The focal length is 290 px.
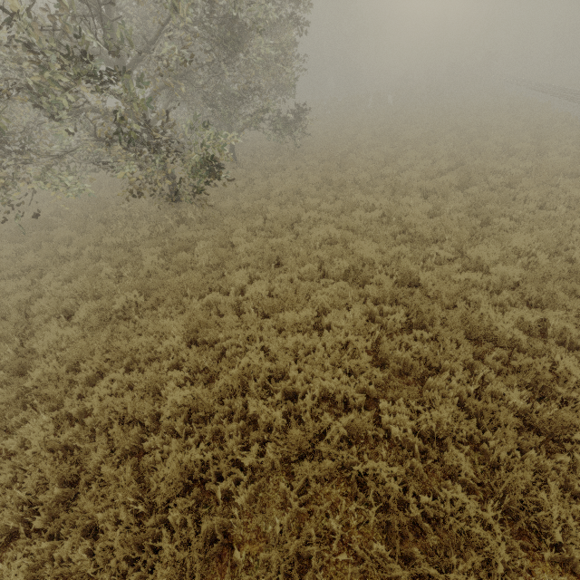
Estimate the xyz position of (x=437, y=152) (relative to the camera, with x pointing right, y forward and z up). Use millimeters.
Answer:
(7653, 15070, 7135)

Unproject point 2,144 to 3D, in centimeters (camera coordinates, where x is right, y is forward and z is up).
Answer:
(-924, 931, 467)

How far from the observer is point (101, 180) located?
55.5ft

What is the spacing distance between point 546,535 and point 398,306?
396 cm

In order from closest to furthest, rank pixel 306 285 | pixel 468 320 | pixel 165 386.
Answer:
pixel 165 386 < pixel 468 320 < pixel 306 285

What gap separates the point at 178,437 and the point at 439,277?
21.5 feet

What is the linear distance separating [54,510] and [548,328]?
28.4 ft

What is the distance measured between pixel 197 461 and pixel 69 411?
262cm

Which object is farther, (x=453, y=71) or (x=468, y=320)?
(x=453, y=71)

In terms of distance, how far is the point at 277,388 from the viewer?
16.2 ft

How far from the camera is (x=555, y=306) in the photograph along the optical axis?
588 cm

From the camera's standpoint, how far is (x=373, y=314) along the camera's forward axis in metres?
6.46

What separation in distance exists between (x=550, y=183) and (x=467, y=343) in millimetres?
9653

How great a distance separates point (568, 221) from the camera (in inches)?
317

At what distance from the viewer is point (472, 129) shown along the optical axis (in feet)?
60.3

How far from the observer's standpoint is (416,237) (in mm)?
8375

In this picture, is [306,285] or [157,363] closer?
[157,363]

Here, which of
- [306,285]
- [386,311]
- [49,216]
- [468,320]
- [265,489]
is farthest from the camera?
[49,216]

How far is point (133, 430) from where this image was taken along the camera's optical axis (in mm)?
4531

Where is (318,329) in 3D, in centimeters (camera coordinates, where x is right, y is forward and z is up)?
(63, 644, -88)

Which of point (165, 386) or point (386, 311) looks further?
point (386, 311)
